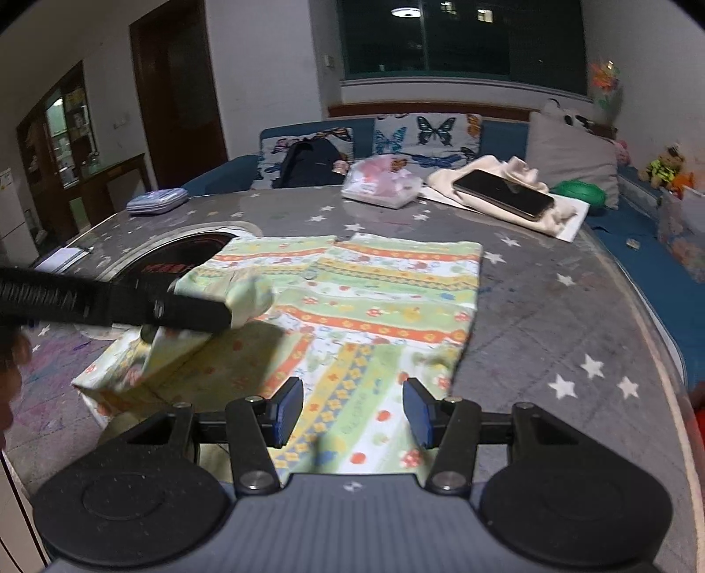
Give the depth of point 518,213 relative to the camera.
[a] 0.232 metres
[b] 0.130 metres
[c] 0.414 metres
c
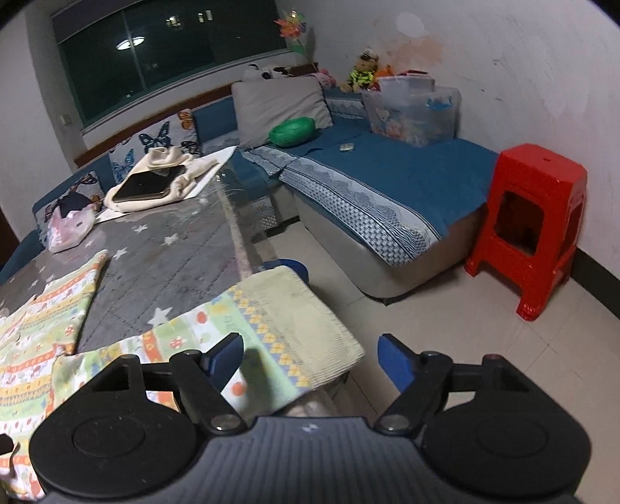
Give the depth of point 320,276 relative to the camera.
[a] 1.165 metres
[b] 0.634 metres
a
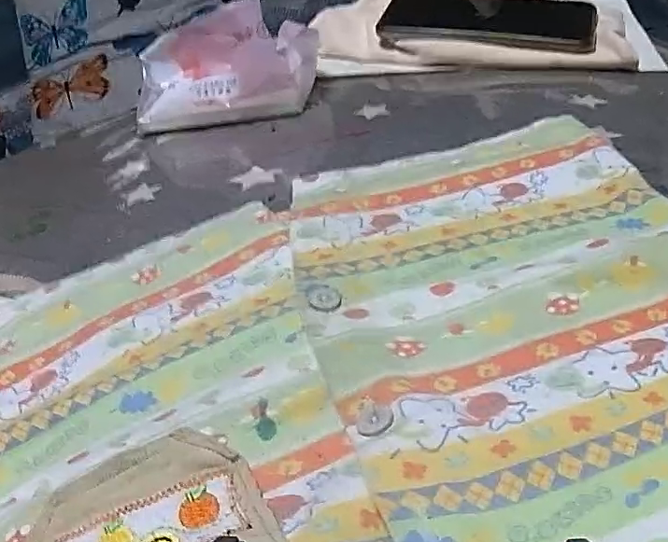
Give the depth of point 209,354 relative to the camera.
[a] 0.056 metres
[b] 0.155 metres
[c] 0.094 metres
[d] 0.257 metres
d
